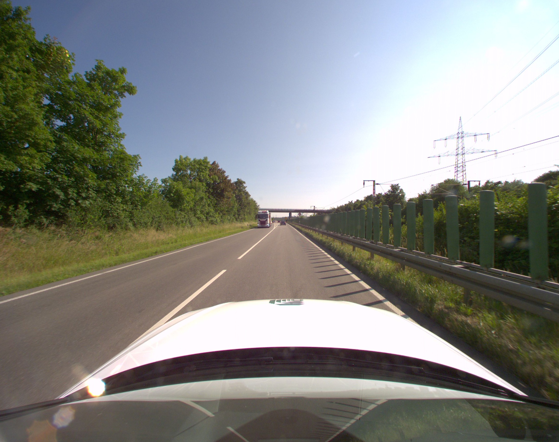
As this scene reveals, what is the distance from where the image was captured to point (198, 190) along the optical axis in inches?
986

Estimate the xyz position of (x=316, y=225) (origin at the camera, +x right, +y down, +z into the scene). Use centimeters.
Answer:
(328, 60, 2051)

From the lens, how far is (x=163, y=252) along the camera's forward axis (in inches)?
426

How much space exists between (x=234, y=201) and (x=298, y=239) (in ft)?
87.7

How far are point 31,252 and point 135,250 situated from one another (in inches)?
155

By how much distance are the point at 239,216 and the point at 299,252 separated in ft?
137

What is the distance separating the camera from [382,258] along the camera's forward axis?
7184 mm

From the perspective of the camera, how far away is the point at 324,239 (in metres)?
14.7

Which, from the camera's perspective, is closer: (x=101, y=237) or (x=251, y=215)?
(x=101, y=237)

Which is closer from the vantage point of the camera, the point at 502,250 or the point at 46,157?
the point at 502,250

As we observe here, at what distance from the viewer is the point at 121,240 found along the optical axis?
38.5ft

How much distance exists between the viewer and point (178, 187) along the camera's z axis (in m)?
21.3

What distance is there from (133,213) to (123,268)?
9023 mm

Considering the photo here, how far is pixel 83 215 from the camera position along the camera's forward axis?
1124 cm

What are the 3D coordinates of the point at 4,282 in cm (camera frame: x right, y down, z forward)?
(-727, 161, 546)

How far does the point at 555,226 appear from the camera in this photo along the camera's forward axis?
13.2 feet

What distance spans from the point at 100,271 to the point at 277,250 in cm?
671

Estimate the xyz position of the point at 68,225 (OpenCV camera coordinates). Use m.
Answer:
(-11.69, 0.30, 11.38)

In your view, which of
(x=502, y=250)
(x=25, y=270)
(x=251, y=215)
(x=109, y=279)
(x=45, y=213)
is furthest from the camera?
(x=251, y=215)

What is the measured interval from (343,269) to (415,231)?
2262mm

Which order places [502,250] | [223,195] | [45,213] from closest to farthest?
[502,250] < [45,213] < [223,195]

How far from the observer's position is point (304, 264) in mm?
7210

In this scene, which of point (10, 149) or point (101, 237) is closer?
point (10, 149)
